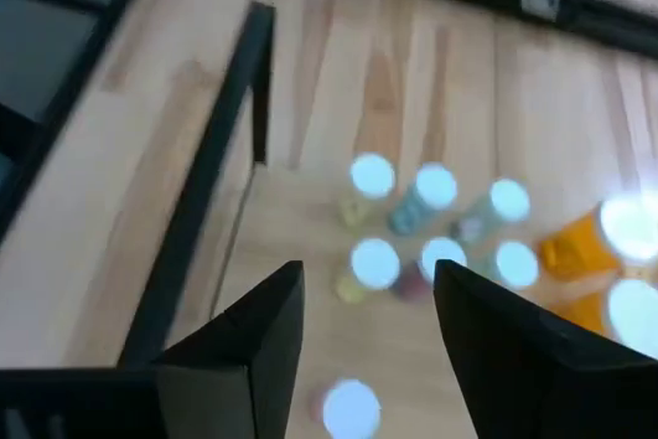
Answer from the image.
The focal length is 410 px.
[request] How wide must the gripper open to fit around the cap at (374, 258), in centimeters? Format: JSON
[reply] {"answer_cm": 2.7}
[request] Camera distance of the cap at (374, 258), in centimeters? Format: JSON
[reply] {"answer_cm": 21.1}
